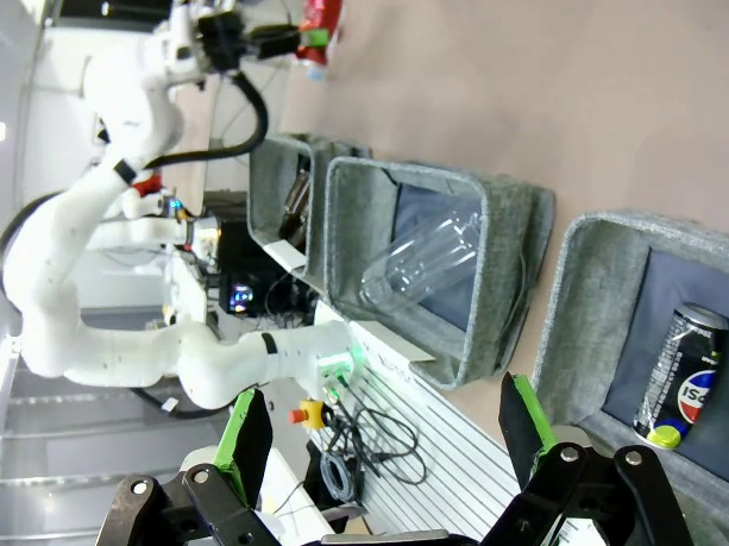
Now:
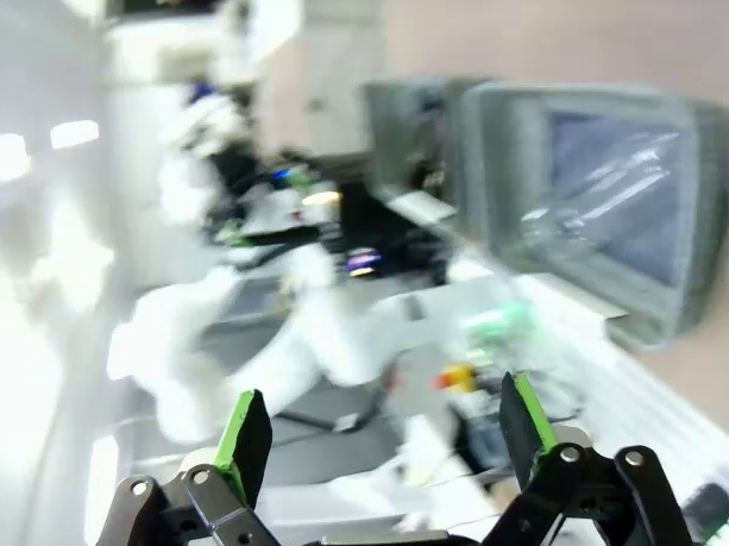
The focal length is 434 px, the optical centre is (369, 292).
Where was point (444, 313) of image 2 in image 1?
[302, 351]
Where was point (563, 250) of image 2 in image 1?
[390, 302]
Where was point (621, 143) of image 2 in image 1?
[446, 216]
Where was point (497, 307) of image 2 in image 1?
[347, 349]
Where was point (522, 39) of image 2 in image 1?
[387, 119]
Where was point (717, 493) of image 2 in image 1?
hidden
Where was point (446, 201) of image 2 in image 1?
[302, 252]
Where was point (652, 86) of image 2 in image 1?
[479, 170]
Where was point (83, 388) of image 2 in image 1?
out of view
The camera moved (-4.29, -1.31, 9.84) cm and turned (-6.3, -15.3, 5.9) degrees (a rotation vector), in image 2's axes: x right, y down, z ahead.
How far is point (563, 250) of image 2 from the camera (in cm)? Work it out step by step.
In image 1: (390, 302)
Lens distortion: too large to triangulate
Depth by eye ≈ 50.5 cm
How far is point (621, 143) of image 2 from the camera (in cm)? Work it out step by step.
In image 1: (446, 216)
Lens distortion: too large to triangulate
Depth by eye ≈ 39.0 cm
